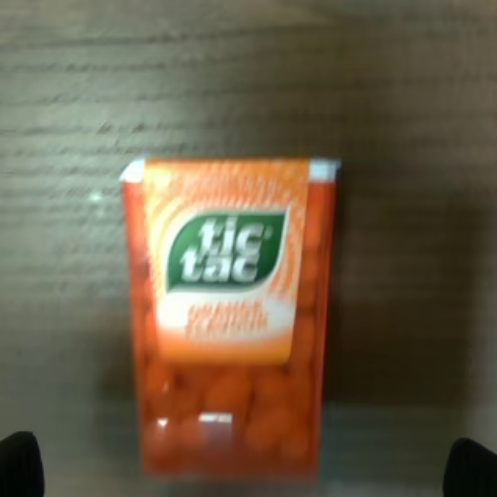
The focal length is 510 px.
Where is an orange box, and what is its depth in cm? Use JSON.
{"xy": [228, 218], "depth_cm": 9.2}
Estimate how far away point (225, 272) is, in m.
0.094
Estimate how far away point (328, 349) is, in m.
0.108
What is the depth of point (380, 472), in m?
0.114
